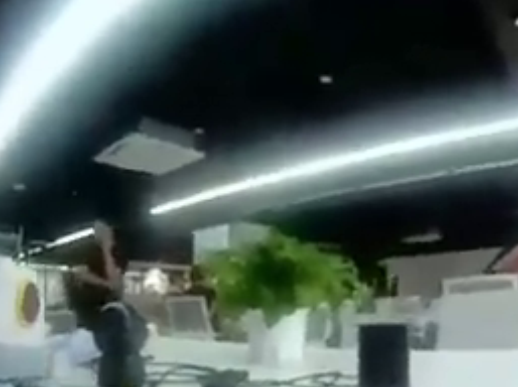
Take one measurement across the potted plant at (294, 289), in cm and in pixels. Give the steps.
Physical size ≈ 29.8 cm
Edge pixels: (236, 319), (349, 262)
Size in pixels = √((349 - 236)² + (319 - 262)²) = 127 px
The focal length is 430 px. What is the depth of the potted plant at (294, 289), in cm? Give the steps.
Depth = focal length · physical size / size in pixels = 430 · 29.8 / 127 = 100.9 cm
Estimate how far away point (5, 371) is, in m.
0.173
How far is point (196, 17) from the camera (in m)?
2.413
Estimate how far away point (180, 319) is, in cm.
344.3
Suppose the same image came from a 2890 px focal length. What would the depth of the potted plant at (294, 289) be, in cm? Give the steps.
Depth = focal length · physical size / size in pixels = 2890 · 29.8 / 127 = 678.1 cm
